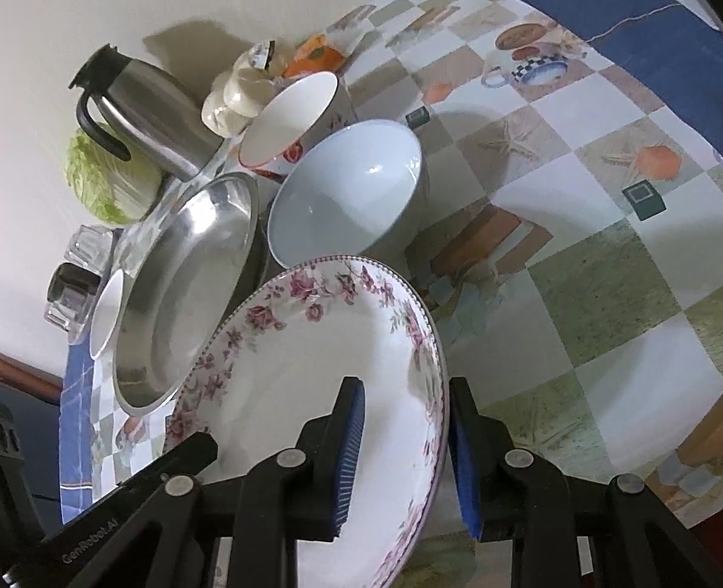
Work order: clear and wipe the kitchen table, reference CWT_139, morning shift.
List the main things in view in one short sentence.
There is a floral plate, several bowls, a steel dish, a steel jug, some glasses and a leafy green vegetable on a patterned tablecloth.
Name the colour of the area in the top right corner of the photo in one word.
Blue
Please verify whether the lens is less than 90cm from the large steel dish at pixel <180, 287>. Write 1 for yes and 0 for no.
1
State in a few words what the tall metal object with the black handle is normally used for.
Holding and pouring drinks
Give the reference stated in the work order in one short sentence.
The work order's reference is CWT_139.
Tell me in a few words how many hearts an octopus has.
Three hearts
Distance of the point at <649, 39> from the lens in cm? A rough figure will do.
19cm
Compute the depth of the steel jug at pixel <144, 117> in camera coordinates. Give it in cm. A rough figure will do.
45cm
